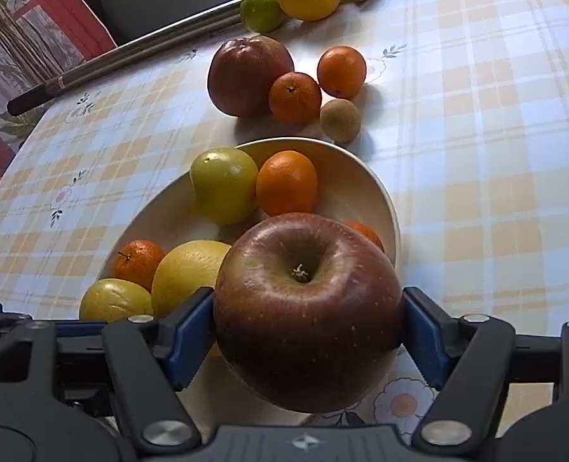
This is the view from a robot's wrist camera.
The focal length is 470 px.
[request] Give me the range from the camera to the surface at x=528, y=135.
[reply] Somewhere near 241 mm.
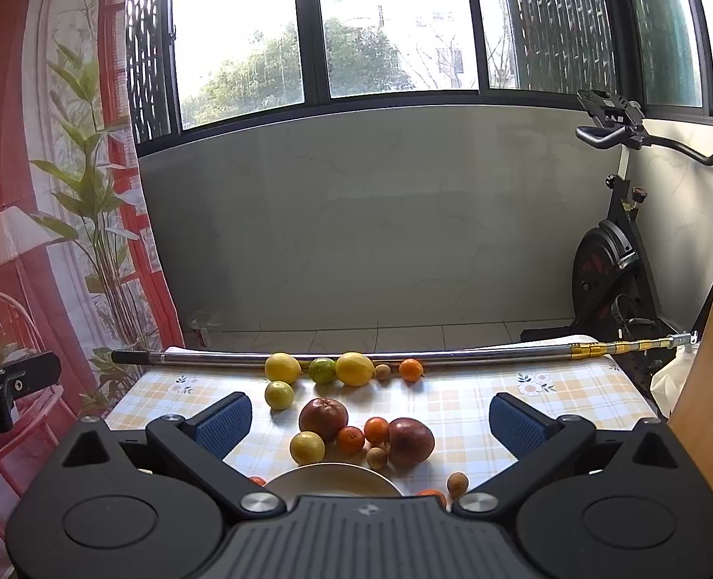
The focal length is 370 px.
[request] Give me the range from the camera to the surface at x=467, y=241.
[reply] Somewhere near 1543 mm.
